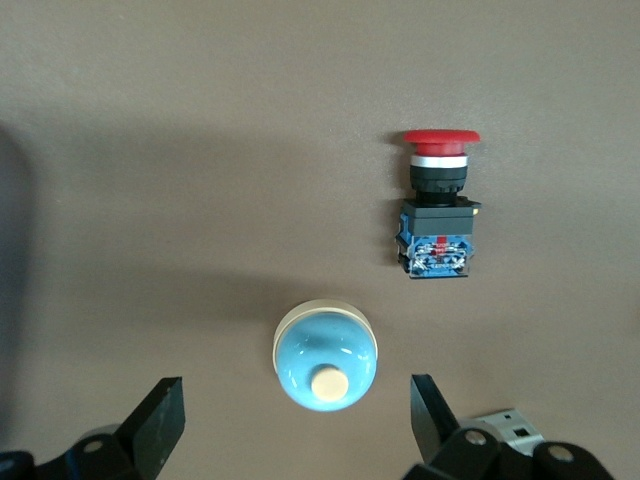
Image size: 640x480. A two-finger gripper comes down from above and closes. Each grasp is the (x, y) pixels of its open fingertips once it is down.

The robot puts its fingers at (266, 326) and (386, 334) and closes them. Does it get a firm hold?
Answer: Yes

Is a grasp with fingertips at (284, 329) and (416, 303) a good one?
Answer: No

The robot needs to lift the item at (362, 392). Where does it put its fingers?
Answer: [[258, 359], [390, 340]]

